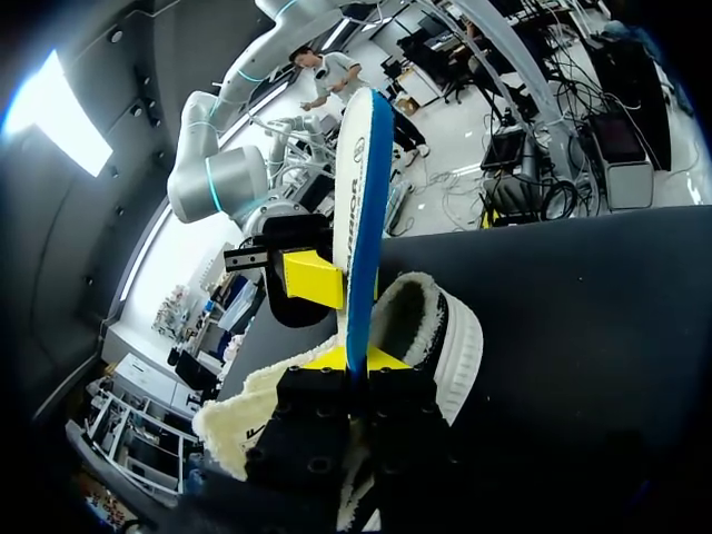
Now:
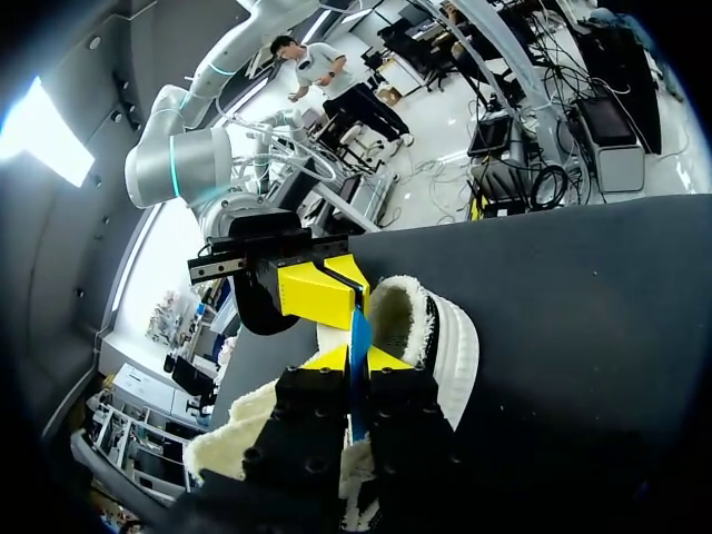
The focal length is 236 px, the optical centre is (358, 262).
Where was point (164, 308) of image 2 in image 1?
[172, 302]
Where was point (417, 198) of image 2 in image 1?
[431, 209]
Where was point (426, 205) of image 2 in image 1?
[439, 216]
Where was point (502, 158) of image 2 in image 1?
[514, 173]
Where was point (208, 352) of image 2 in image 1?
[213, 348]
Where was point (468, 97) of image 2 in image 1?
[484, 110]
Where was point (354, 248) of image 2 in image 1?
moved
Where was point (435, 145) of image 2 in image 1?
[450, 157]
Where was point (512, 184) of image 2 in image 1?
[523, 198]
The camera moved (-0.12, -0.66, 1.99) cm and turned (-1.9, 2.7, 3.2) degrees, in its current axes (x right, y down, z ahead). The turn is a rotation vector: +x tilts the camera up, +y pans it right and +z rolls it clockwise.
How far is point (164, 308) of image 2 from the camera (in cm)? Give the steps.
In image 1: (172, 302)
Lens distortion: too large to triangulate
Depth ≈ 331.5 cm
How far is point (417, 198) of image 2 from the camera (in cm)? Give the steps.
In image 1: (431, 209)
Lens distortion: small
Corrected for the turn = (431, 209) rotated by (1.9, -2.7, -3.2) degrees = (416, 198)
Parallax in x = 416 - 417 = -1 px, too small to triangulate
Depth ≈ 162.0 cm
